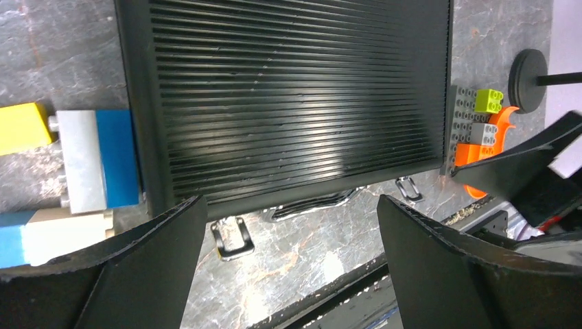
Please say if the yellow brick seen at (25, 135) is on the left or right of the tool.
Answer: Left
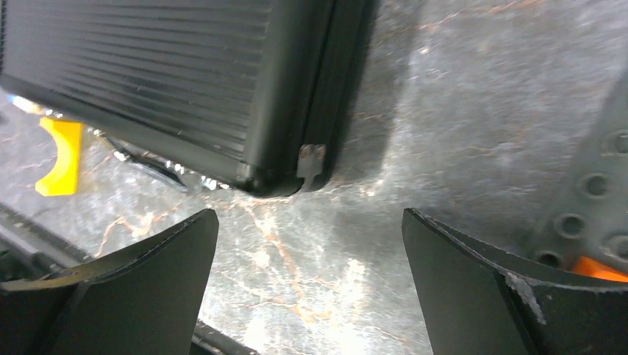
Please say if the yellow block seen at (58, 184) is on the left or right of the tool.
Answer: Left
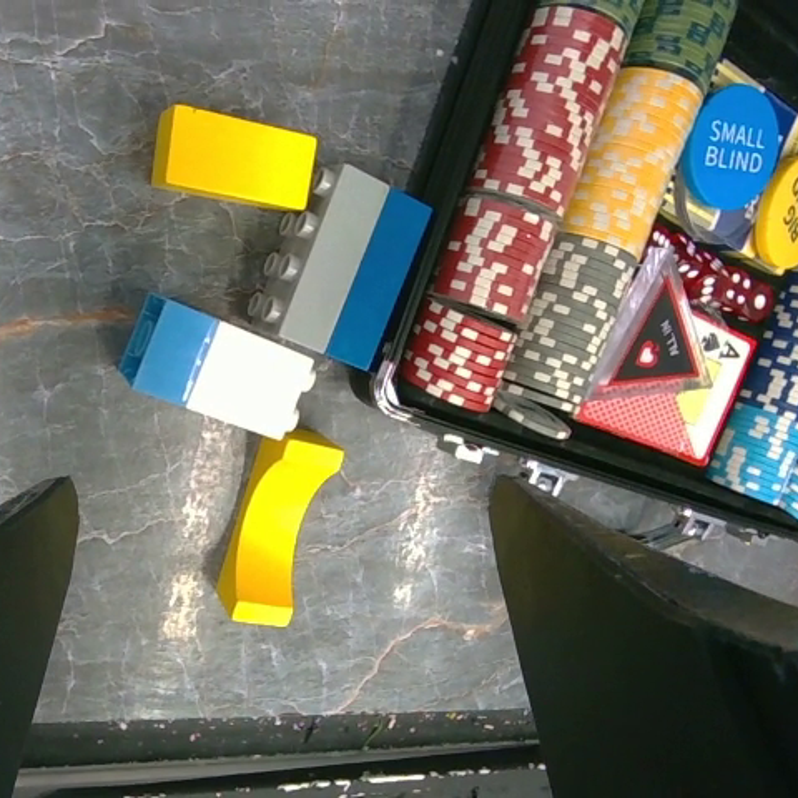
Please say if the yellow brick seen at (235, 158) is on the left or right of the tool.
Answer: Left
